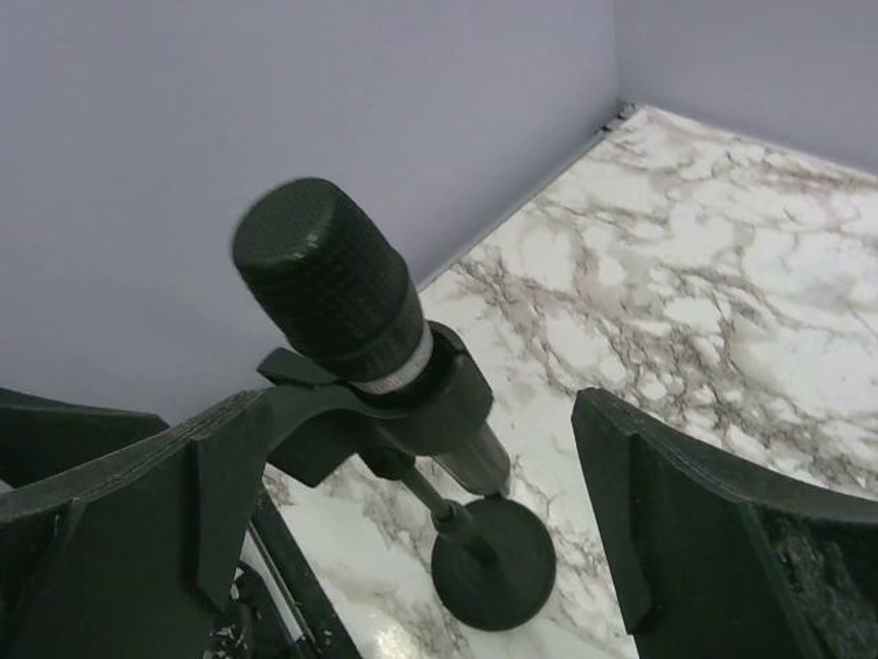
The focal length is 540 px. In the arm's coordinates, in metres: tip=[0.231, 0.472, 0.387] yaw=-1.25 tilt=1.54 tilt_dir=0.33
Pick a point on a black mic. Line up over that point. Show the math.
Black mic: pixel (316, 261)
Going straight down, the gripper lands at: (568, 630)
Offset right in the picture ~ -0.016 m
Offset up in the picture ~ 0.024 m
Picture right, in the arm's axes = (cos(yaw), sin(yaw)) = (cos(-1.25), sin(-1.25)) = (0.315, -0.949)
Picture up, in the arm's axes = (-sin(yaw), cos(yaw)) = (0.949, 0.315)
Move = offset right * picture right + offset up * picture up = -0.016 * (0.315, -0.949) + 0.024 * (0.949, 0.315) = (0.018, 0.023) m
New position = tip + move = (0.231, 0.472) + (0.018, 0.023) = (0.249, 0.495) m
Distance to move = sqrt(0.018**2 + 0.023**2) = 0.029 m
Already lined up (within 0.02 m)? 0.029 >= 0.02, so no
